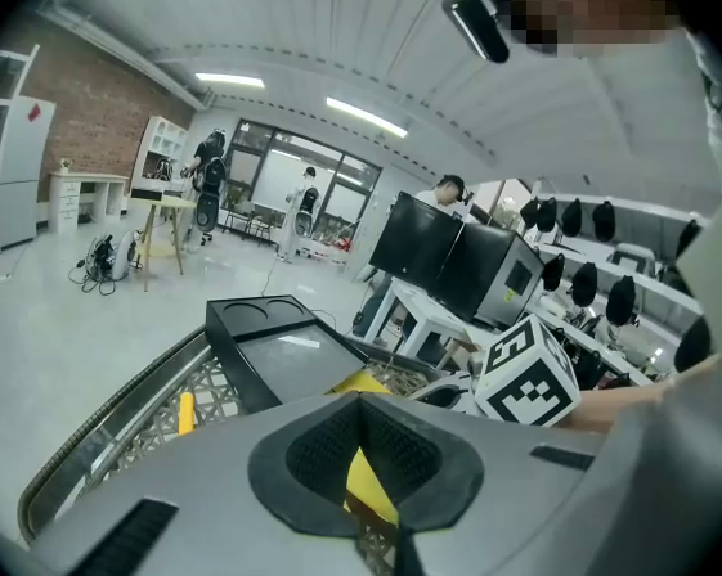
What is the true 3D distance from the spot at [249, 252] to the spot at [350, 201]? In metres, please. 2.50 m
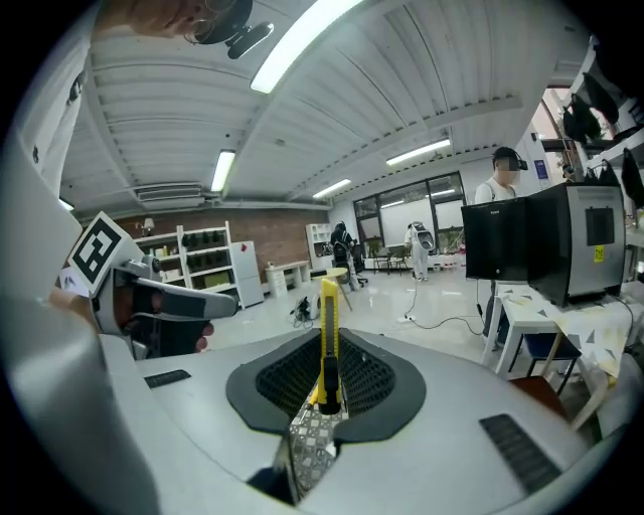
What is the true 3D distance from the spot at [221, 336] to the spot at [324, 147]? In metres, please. 3.70 m
